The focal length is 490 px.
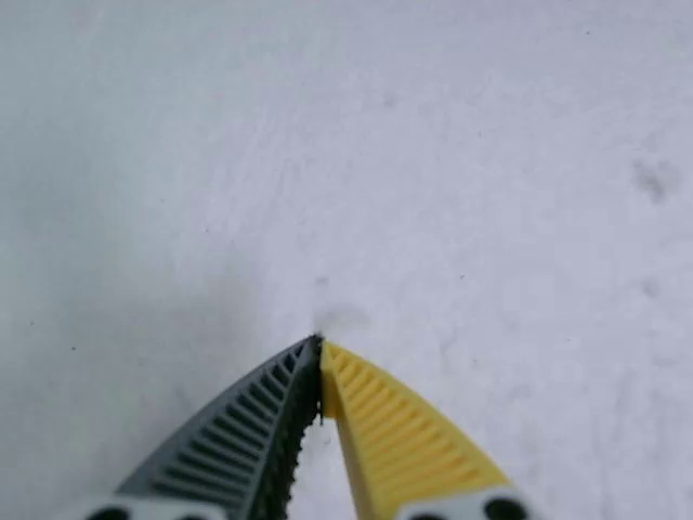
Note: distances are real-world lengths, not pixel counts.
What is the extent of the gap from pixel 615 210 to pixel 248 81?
0.544 feet

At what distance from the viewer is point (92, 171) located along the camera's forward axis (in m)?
0.198

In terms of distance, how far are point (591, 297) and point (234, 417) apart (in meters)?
0.147

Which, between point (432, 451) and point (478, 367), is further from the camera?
point (478, 367)

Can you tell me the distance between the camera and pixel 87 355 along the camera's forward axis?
17.1cm

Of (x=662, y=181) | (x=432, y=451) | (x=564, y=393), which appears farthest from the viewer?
(x=662, y=181)

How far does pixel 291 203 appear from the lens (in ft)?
0.645

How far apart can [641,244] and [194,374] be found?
0.180m

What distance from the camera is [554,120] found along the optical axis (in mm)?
218

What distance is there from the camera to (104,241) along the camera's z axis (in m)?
0.187

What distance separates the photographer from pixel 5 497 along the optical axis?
0.506ft

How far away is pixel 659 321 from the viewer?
18.6 cm

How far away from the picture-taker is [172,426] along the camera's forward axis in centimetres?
16.5

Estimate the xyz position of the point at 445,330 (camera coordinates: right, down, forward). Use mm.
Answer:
(37, 26, 181)

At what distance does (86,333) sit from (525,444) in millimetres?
158

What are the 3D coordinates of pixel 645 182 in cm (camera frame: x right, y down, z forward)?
(12.7, -3.3, 20.8)

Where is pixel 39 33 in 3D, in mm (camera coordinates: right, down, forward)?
(-140, -104, 222)

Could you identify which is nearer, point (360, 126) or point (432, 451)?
point (432, 451)

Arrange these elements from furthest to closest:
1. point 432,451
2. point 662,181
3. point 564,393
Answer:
1. point 662,181
2. point 564,393
3. point 432,451

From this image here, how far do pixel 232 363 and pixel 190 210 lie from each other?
0.063 meters

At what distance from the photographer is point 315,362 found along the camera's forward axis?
4.97 inches

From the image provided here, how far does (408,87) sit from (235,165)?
8.5cm
